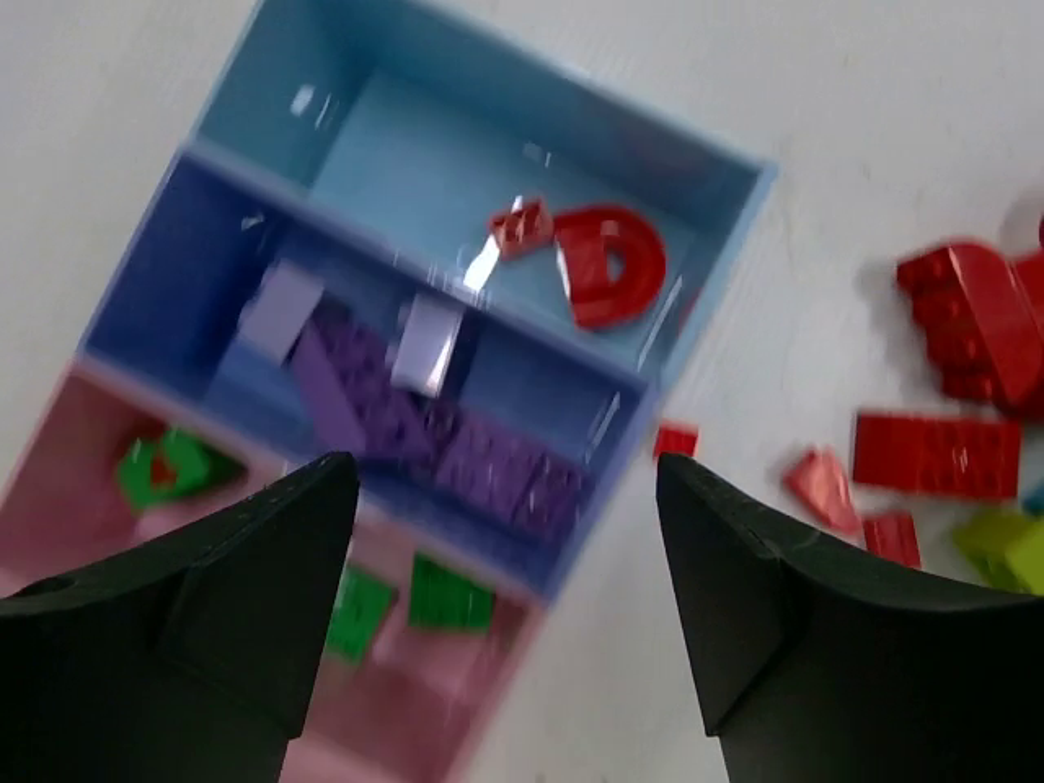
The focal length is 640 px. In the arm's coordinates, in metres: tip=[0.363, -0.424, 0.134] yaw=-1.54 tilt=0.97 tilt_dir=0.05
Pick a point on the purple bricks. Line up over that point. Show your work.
Purple bricks: at (475, 465)
Spot straight below the gripper: (521, 462)
Offset right in the image ≈ -0.017 m
Offset up in the image ≈ -0.001 m
Image right, in the arm's axes = (cos(yaw), sin(yaw)) = (cos(-1.54), sin(-1.54)) = (0.031, -1.000)
Image up, in the arm's axes = (-sin(yaw), cos(yaw)) = (1.000, 0.031)
Move = offset right × image right + offset up × image up = -0.017 × (0.031, -1.000) + (-0.001) × (1.000, 0.031) = (-0.002, 0.017) m
New position = tip + move = (0.363, -0.424) + (-0.002, 0.017) = (0.361, -0.407) m
Distance to move = √((-0.002)² + 0.017²) = 0.017 m
Lined up already (within 0.02 m)? 0.017 < 0.02, so yes
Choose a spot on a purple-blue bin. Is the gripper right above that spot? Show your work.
Purple-blue bin: at (165, 278)
Spot straight below the gripper: (521, 462)
Offset right in the image ≈ -0.118 m
Offset up in the image ≈ 0.064 m
Image right, in the arm's axes = (cos(yaw), sin(yaw)) = (cos(-1.54), sin(-1.54)) = (0.031, -1.000)
Image up, in the arm's axes = (-sin(yaw), cos(yaw)) = (1.000, 0.031)
Move = offset right × image right + offset up × image up = -0.118 × (0.031, -1.000) + 0.064 × (1.000, 0.031) = (0.060, 0.120) m
New position = tip + move = (0.363, -0.424) + (0.060, 0.120) = (0.423, -0.304) m
Distance to move = √(0.060² + 0.120²) = 0.134 m
Lined up (within 0.02 m)? 0.134 ≥ 0.02, so no
